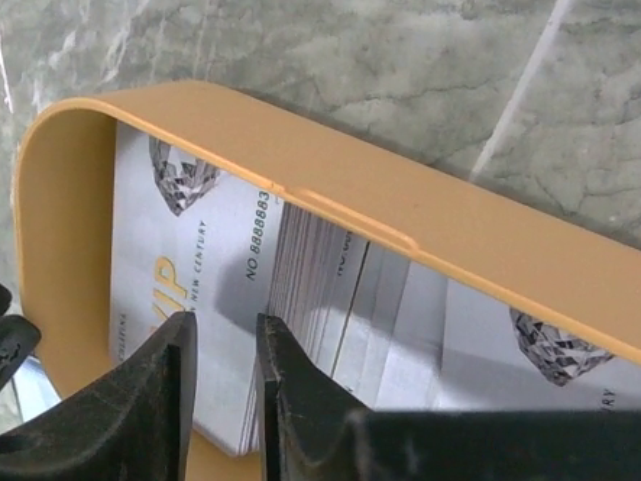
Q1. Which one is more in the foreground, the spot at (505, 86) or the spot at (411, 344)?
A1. the spot at (505, 86)

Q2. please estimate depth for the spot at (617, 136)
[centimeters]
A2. 12.0 centimetres

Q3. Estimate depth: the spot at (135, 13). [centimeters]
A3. 17.3 centimetres

